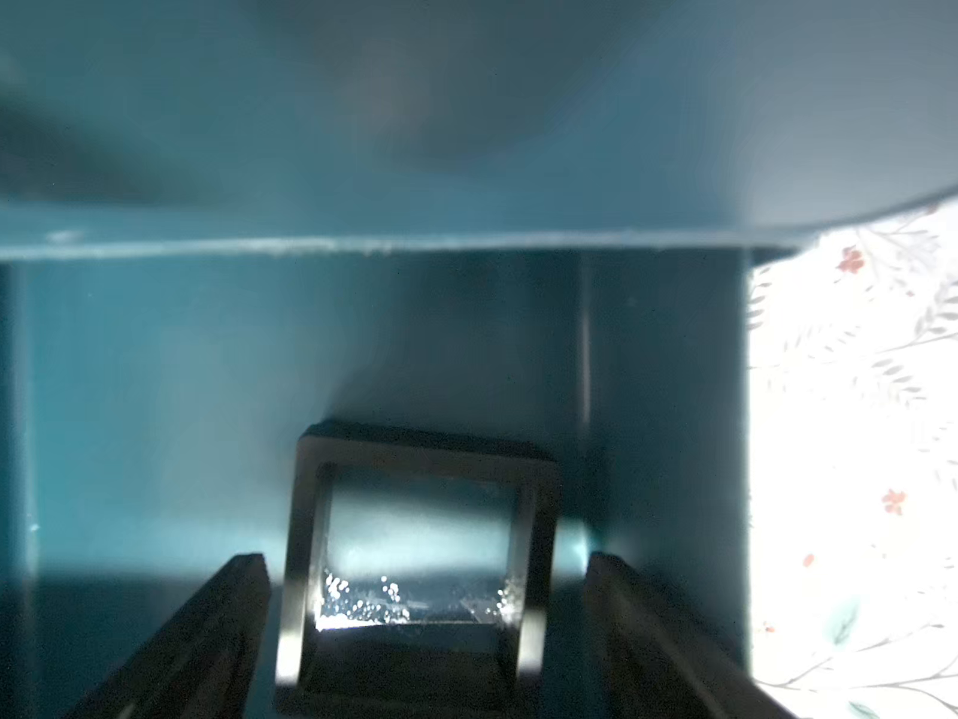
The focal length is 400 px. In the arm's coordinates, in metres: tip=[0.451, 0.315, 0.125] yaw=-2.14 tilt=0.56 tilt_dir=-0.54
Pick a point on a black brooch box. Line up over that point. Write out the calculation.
Black brooch box: pixel (418, 547)
Going straight down, the gripper lands at: (428, 537)
Offset right in the image ≈ -0.004 m
Offset up in the image ≈ -0.004 m
Image right, in the arm's axes = (cos(yaw), sin(yaw)) = (cos(-2.14), sin(-2.14)) = (-0.539, -0.842)
Image up, in the arm's axes = (-sin(yaw), cos(yaw)) = (0.842, -0.539)
Move = offset right × image right + offset up × image up = -0.004 × (-0.539, -0.842) + (-0.004) × (0.842, -0.539) = (-0.001, 0.006) m
Target = tip + move = (0.451, 0.315) + (-0.001, 0.006) = (0.450, 0.321) m
Distance to move = √((-0.001)² + 0.006²) = 0.006 m
Lined up before the move (within 0.02 m)? 0.006 < 0.02, so yes
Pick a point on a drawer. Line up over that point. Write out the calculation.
Drawer: pixel (166, 405)
Going straight down, the gripper lands at: (428, 537)
Offset right in the image ≈ -0.082 m
Offset up in the image ≈ 0.037 m
Image right, in the arm's axes = (cos(yaw), sin(yaw)) = (cos(-2.14), sin(-2.14)) = (-0.539, -0.842)
Image up, in the arm's axes = (-sin(yaw), cos(yaw)) = (0.842, -0.539)
Move = offset right × image right + offset up × image up = -0.082 × (-0.539, -0.842) + 0.037 × (0.842, -0.539) = (0.075, 0.049) m
Target = tip + move = (0.451, 0.315) + (0.075, 0.049) = (0.526, 0.364) m
Distance to move = √(0.075² + 0.049²) = 0.090 m
Lined up before the move (within 0.02 m)? 0.090 ≥ 0.02, so no
